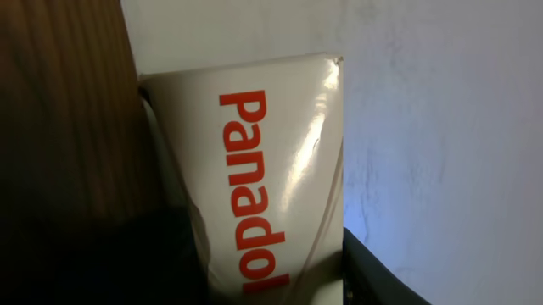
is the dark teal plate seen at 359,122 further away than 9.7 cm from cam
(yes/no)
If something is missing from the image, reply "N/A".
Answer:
N/A
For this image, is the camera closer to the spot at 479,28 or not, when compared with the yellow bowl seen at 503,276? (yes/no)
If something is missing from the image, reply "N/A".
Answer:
N/A
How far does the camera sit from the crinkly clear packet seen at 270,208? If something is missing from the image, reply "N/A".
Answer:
N/A
